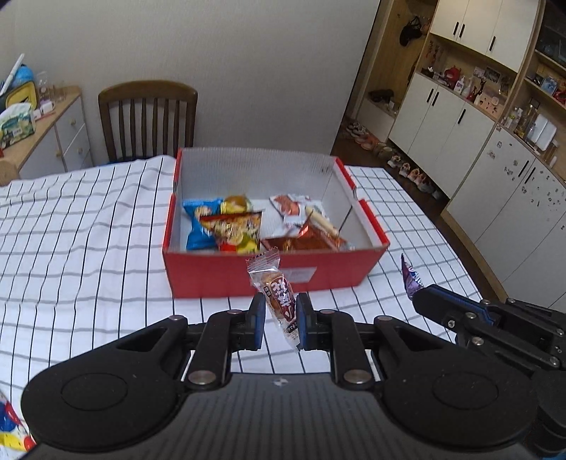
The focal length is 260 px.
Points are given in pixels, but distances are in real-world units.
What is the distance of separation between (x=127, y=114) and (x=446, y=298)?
3.945 feet

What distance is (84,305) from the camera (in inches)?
10.95

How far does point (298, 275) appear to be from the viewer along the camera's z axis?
12.89 inches

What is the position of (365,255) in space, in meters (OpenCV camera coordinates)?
(0.107, 0.024, 0.319)

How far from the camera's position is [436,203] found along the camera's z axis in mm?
2070

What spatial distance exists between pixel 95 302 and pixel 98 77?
3.202 feet

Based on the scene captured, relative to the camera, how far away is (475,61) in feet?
4.84

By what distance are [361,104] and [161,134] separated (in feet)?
8.18

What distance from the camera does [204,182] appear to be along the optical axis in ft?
1.41

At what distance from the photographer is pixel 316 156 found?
0.44 metres

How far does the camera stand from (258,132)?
121.0 cm

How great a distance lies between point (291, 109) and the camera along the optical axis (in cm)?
116.4

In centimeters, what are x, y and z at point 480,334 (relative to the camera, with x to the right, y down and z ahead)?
(10.6, 5.2, 10.3)

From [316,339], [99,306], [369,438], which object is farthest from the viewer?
[99,306]

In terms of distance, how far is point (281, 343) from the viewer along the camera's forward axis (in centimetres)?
31.6

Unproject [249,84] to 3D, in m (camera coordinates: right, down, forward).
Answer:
(-0.128, -0.657, 1.011)

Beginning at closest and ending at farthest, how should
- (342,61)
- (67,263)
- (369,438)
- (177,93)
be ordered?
(369,438) → (67,263) → (177,93) → (342,61)

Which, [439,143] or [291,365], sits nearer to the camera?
[291,365]

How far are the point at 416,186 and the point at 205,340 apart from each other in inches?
100.19

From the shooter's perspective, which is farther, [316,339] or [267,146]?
[267,146]

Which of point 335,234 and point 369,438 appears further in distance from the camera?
point 335,234

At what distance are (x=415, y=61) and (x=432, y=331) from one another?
2.73 meters

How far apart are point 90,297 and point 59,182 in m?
0.32
